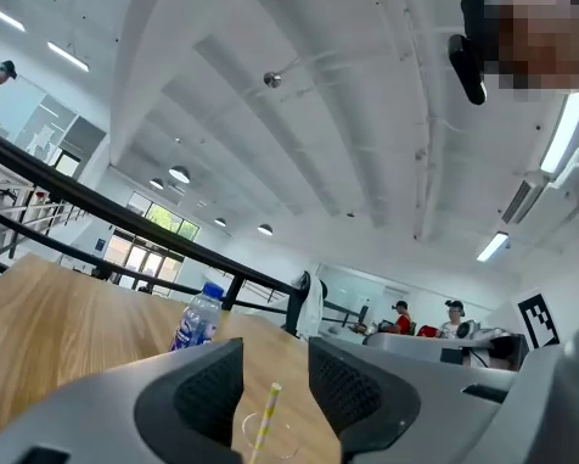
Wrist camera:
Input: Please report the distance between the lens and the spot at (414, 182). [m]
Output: 3.32 meters.
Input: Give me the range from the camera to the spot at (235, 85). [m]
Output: 2.88 meters.
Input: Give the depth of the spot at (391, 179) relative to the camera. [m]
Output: 3.63 meters.
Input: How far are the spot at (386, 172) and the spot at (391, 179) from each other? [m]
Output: 0.23 meters.
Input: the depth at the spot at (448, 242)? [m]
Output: 4.25 meters.
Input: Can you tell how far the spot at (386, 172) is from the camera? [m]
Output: 3.53 meters.
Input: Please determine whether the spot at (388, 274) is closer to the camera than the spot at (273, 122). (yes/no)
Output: No.
